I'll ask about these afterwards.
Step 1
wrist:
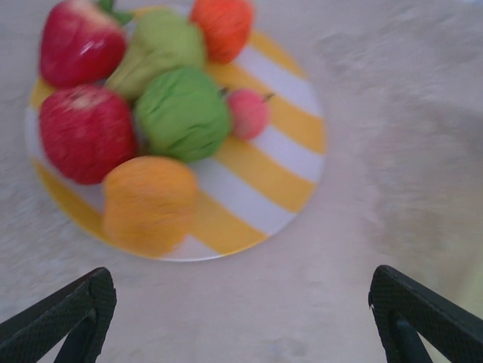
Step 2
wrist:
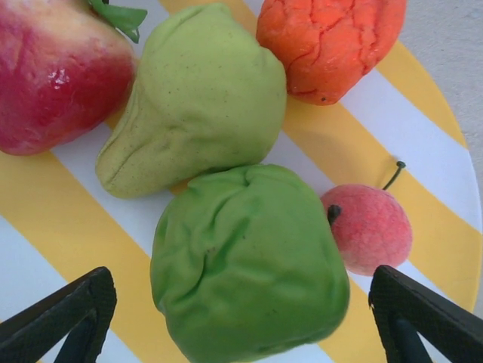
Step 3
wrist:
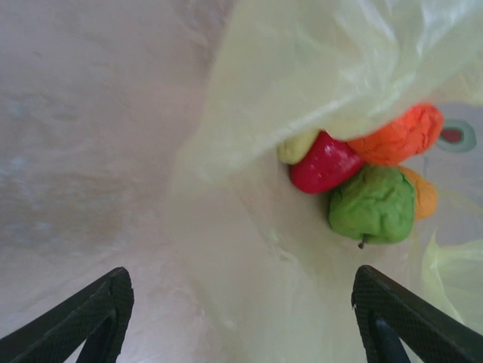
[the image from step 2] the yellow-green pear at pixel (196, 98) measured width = 6 cm.
